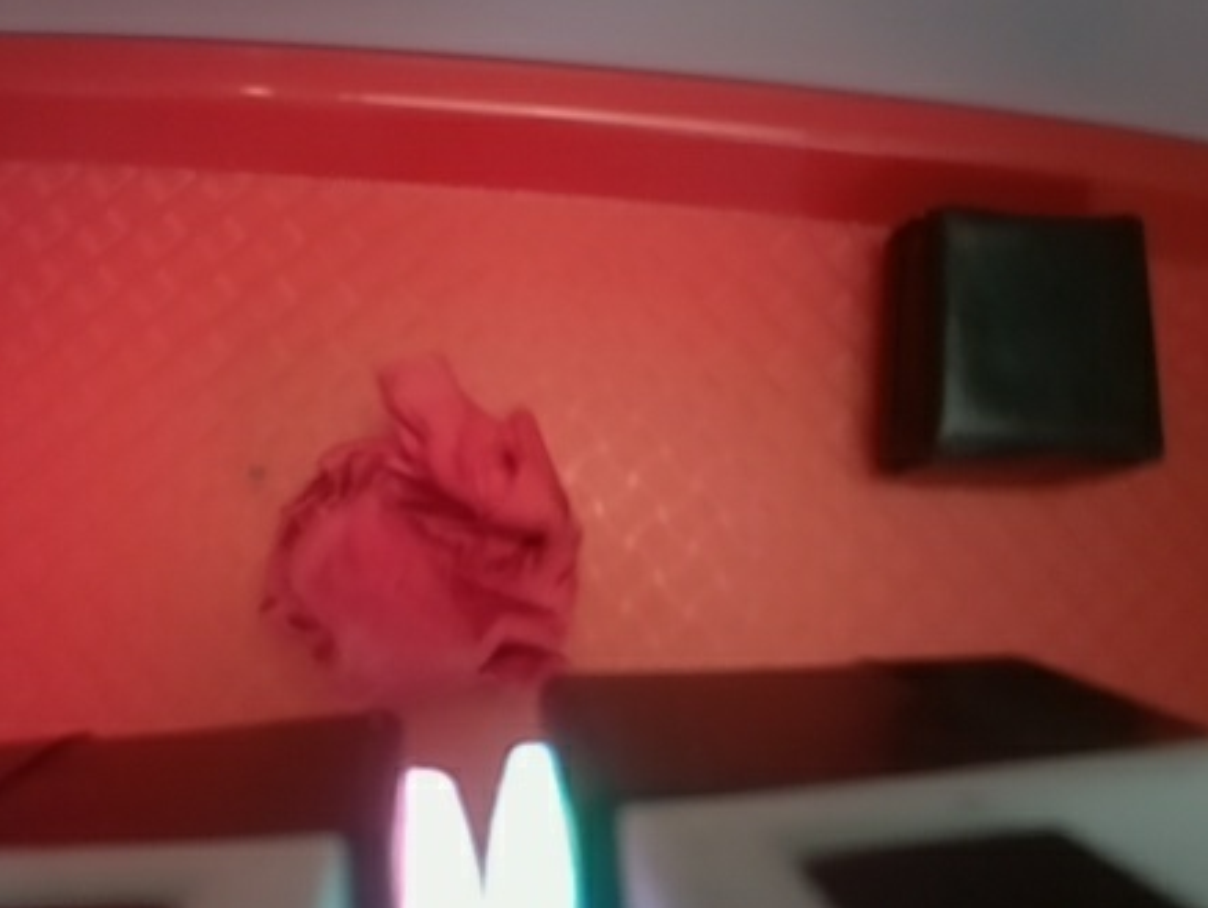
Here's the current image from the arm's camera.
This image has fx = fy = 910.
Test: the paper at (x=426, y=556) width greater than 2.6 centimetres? yes
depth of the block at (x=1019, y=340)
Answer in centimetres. 15.5 centimetres
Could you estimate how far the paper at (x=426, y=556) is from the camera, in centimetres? 16.7 centimetres
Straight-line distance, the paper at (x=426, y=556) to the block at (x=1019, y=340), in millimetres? 111 millimetres
